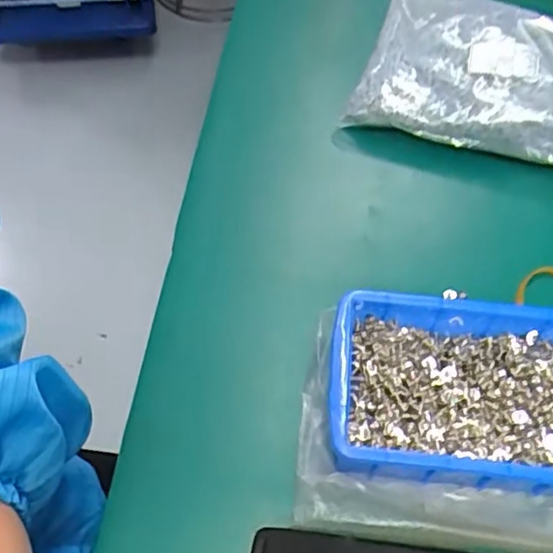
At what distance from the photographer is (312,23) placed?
608mm

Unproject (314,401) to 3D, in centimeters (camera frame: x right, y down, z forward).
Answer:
(2.3, 7.5, 36.6)

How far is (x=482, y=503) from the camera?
33.9 centimetres

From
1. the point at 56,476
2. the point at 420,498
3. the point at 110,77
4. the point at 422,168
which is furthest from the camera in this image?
the point at 110,77

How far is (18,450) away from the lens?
0.894 ft

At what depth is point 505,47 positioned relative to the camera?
0.47 metres

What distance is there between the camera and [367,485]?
0.34 meters

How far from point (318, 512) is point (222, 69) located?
40.6 cm

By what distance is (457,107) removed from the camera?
471 millimetres

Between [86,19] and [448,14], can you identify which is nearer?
[448,14]

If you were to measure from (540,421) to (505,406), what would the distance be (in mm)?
19

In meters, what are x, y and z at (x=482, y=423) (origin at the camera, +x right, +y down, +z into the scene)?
(0.114, 0.082, 0.340)

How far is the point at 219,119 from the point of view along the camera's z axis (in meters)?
0.52

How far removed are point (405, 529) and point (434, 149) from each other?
283mm

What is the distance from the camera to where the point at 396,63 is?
495 millimetres

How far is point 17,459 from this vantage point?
27.4cm

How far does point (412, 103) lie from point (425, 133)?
25 mm

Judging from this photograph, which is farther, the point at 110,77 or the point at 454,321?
the point at 110,77

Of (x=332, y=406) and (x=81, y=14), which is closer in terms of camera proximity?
(x=332, y=406)

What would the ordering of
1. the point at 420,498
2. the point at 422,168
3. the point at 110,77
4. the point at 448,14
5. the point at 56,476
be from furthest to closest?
the point at 110,77 > the point at 448,14 > the point at 422,168 > the point at 420,498 > the point at 56,476

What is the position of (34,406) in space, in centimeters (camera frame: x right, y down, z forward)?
(-10.6, 5.7, 27.0)

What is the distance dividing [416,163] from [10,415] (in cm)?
34.0

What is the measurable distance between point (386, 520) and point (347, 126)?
11.82 inches
